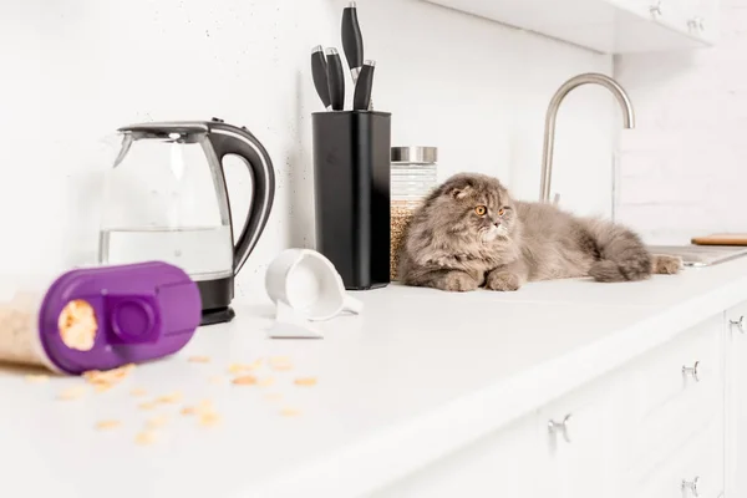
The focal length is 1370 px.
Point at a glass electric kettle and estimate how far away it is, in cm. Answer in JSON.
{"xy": [186, 203], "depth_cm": 151.2}
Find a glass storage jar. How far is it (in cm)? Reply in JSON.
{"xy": [408, 191], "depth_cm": 204.4}
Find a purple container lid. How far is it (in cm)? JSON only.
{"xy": [122, 314], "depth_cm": 126.8}
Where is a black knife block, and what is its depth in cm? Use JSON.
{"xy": [354, 194], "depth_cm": 182.5}
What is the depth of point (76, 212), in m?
1.56
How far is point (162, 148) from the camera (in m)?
1.51
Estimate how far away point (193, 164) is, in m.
1.52
